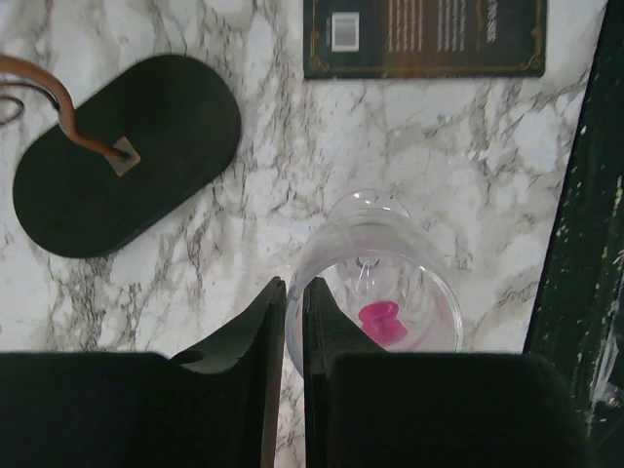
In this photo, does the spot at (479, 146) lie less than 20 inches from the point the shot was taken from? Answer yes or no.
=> yes
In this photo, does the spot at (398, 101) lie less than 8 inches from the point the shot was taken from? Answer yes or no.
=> no
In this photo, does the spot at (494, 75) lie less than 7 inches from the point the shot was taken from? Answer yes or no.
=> no
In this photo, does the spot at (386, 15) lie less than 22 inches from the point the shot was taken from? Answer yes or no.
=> yes
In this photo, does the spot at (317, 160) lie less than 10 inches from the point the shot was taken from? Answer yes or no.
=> no
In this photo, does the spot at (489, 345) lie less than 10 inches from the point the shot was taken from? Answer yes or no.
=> no
